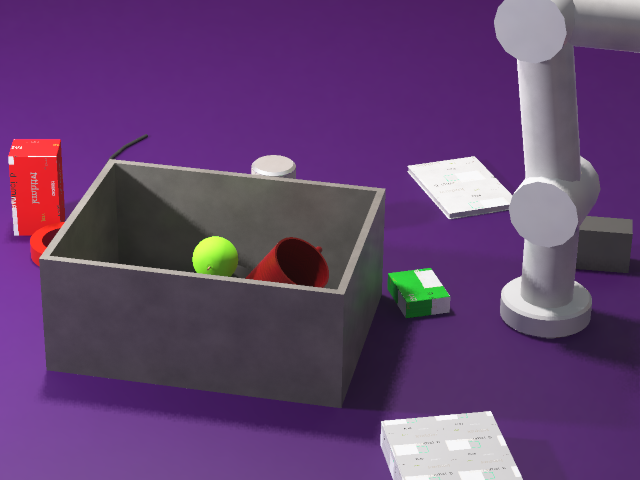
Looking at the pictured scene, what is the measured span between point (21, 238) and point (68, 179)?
0.205 m

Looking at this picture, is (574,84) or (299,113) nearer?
(574,84)

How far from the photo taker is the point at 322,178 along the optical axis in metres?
2.937

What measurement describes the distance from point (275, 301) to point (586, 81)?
1.190 metres

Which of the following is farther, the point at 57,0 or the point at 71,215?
the point at 57,0

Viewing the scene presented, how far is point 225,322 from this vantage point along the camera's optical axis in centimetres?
233.1

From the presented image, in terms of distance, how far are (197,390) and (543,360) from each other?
1.544ft

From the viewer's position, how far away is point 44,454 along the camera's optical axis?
2.256 m

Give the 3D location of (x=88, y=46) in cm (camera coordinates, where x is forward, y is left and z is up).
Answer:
(340.5, 43.3, 36.2)

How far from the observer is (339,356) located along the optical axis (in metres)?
2.319

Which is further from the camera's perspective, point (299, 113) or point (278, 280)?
point (299, 113)

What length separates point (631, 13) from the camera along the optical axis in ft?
7.698

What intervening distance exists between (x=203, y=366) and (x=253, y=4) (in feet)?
4.556

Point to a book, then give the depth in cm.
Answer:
(461, 187), 289.3 cm

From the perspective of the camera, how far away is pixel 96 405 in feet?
7.720

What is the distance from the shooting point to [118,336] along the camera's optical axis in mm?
2375

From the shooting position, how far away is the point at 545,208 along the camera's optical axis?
2.431 meters

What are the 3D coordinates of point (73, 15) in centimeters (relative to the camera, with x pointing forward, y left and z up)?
(354.1, 47.9, 43.6)
